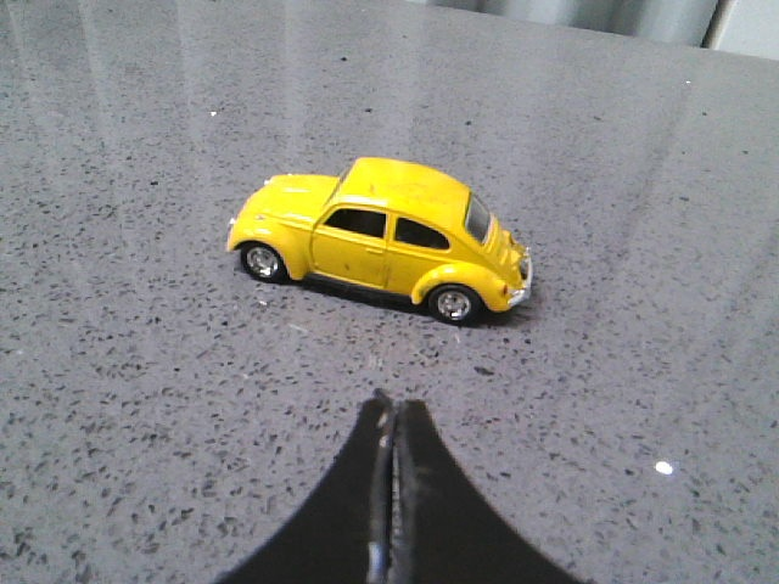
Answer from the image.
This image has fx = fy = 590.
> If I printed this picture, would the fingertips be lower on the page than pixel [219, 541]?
No.
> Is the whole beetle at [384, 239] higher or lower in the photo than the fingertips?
Higher.
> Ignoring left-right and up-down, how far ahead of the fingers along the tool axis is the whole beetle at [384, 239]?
0.092 meters.
